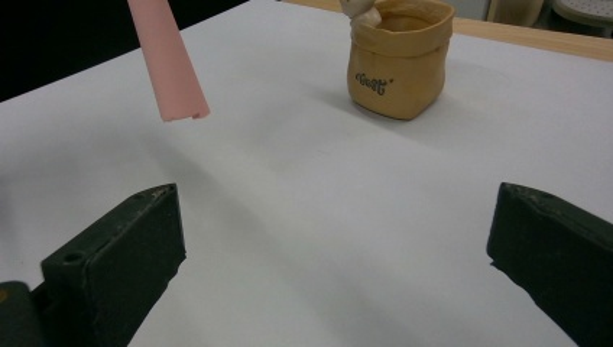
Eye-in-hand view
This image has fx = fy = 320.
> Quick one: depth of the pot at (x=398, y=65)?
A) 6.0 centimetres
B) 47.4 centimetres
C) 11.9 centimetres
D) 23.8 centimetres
D)
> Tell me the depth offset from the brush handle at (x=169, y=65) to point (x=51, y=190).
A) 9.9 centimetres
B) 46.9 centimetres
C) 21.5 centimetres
A)
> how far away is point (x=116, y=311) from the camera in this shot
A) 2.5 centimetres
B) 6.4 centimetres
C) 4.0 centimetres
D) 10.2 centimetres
B)
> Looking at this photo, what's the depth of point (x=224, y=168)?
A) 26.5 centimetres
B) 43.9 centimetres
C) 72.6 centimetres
A)
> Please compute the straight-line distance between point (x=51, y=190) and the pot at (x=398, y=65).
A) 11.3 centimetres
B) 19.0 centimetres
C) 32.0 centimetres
C)
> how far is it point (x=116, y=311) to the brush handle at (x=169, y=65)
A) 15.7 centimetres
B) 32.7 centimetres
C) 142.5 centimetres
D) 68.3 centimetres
A)
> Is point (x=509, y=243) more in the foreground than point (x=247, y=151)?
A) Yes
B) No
A)
